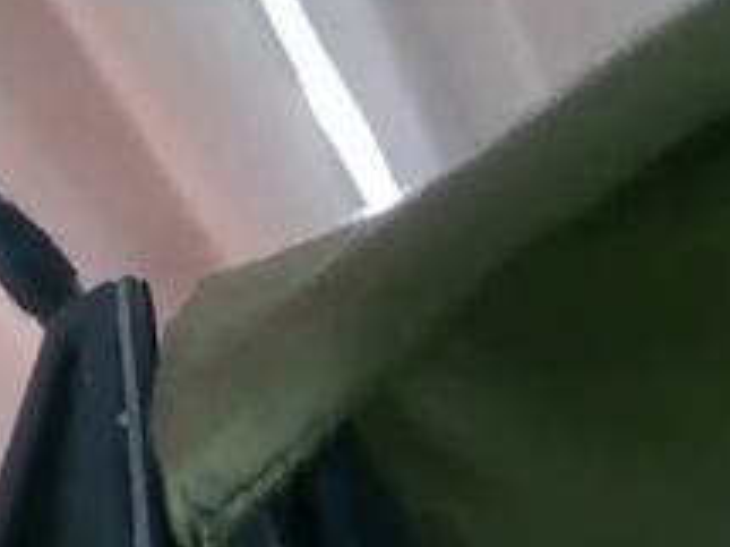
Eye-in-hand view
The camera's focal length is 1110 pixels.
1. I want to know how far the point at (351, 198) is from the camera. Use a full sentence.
Seen from the camera, the point at (351, 198) lies at a depth of 739 mm.
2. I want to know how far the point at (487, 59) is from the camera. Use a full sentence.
Seen from the camera, the point at (487, 59) lies at a depth of 724 mm.
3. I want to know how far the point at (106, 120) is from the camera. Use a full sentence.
Seen from the camera, the point at (106, 120) lies at a depth of 686 mm.
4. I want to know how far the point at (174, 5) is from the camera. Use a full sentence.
Seen from the camera, the point at (174, 5) lies at a depth of 620 mm.
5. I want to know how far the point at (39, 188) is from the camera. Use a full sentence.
Seen from the camera, the point at (39, 188) lies at a depth of 669 mm.
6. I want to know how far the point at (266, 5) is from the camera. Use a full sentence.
Seen from the camera, the point at (266, 5) lies at a depth of 625 mm.
